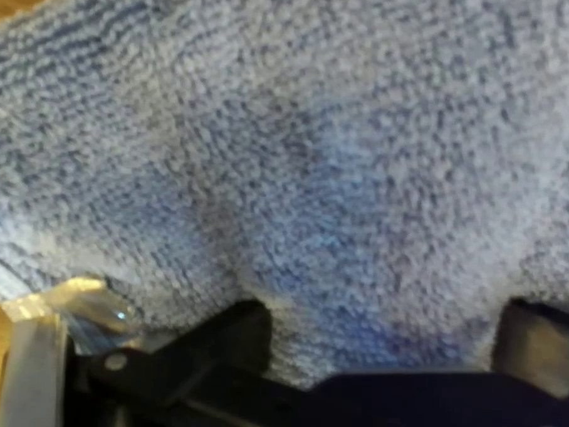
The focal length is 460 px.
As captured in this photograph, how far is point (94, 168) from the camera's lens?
0.115 metres

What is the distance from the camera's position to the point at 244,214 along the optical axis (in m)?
0.118

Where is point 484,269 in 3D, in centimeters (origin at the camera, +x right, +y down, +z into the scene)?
(5.3, 1.5, 12.2)

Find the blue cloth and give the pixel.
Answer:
(306, 167)

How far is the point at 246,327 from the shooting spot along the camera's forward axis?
0.359 ft

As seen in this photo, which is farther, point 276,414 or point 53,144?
point 53,144

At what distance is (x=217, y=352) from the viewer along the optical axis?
11.2 cm

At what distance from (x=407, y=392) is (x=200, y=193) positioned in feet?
0.218

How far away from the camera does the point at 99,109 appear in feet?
0.359

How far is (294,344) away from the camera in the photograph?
0.315 feet

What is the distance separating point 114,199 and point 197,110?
3.3 centimetres

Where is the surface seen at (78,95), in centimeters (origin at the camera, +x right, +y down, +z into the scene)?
(-4.9, -2.8, 10.8)

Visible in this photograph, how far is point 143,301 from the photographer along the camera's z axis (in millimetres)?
129

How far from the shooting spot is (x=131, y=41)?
10.4cm

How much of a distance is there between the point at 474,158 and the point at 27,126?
0.108 metres

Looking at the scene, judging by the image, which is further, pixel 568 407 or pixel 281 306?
pixel 281 306

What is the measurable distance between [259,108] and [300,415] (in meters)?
0.066

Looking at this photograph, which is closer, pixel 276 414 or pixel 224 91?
pixel 276 414
